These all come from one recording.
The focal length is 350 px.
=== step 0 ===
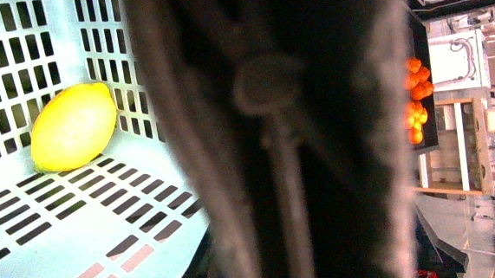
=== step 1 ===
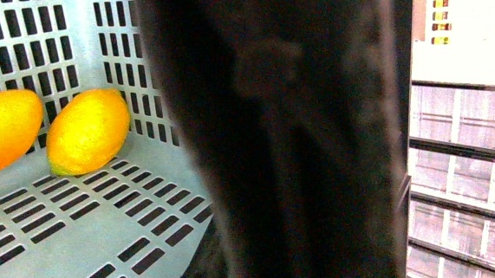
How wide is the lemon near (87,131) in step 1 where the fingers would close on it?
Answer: Approximately 0.071 meters
